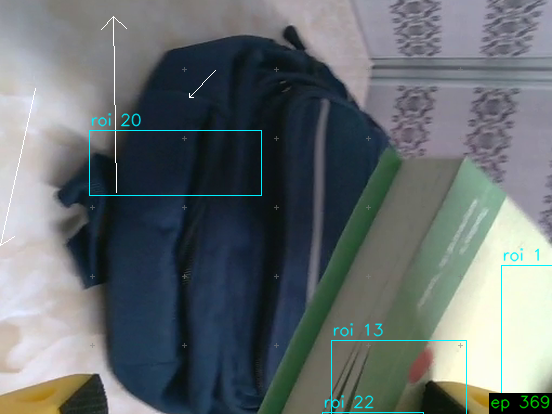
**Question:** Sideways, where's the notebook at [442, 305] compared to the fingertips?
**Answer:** right 38 mm

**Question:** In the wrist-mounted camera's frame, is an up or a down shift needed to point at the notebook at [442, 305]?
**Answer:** up

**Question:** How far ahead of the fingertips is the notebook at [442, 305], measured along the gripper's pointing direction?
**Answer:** 8 mm

